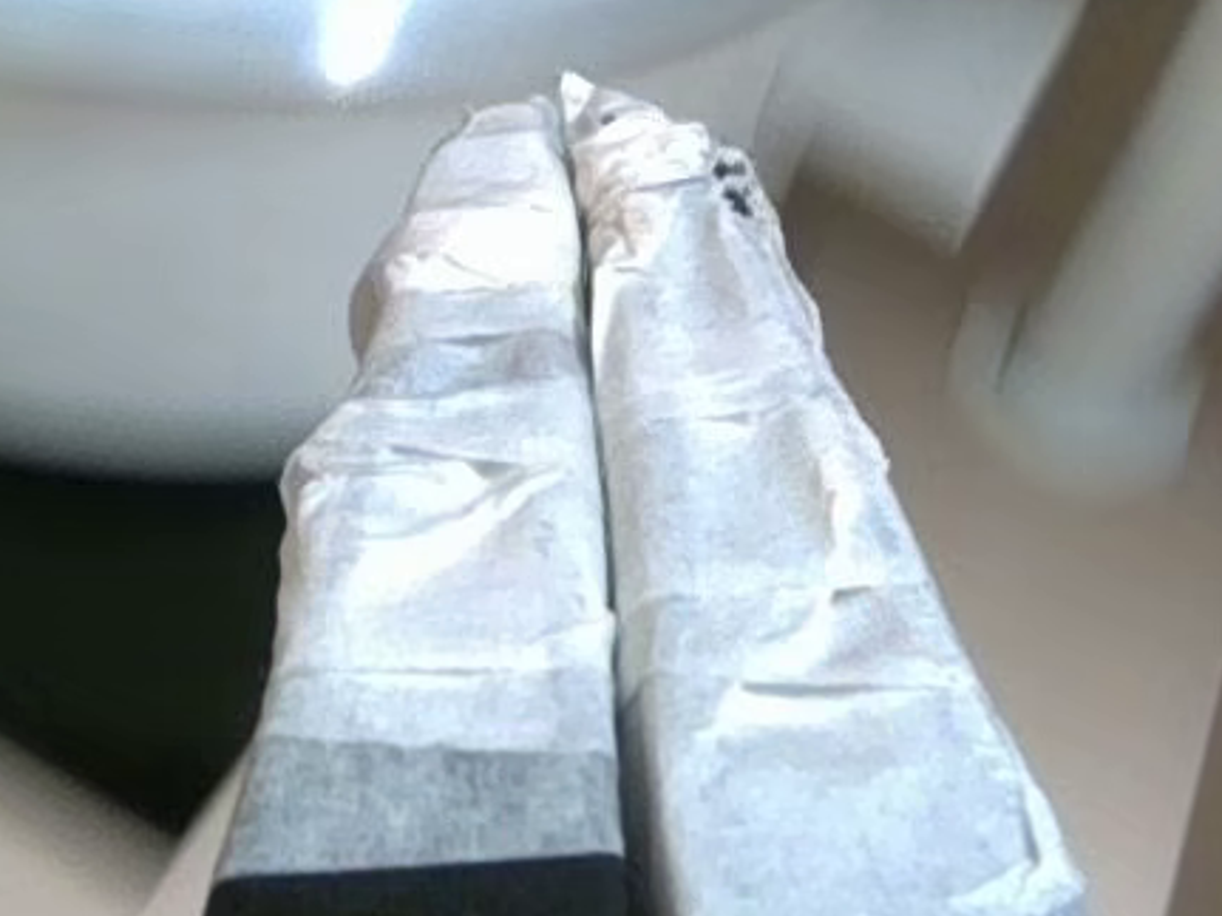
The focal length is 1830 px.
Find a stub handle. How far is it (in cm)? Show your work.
Position in the image: (939, 63)
Endpoints: (811, 6), (1036, 107)
Size in the image = √((1036 − 811)² + (107 − 6)²) = 247 px
Actual size ≈ 4.7 cm
Depth = focal length × actual size / size in the image = 1830 × 4.7 / 247 = 34.8 cm
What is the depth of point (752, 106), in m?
0.363
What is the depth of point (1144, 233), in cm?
39.2
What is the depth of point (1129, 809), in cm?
33.7
